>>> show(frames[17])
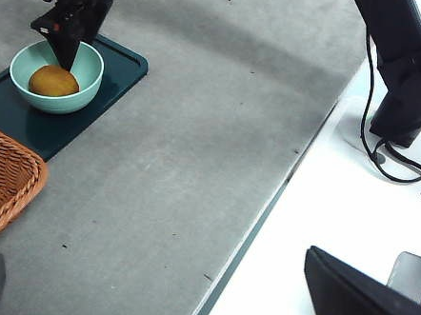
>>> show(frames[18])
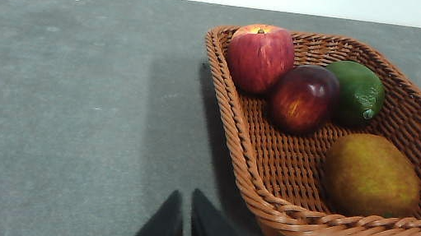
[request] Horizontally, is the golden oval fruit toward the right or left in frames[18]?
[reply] right
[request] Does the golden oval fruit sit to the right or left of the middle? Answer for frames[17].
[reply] left
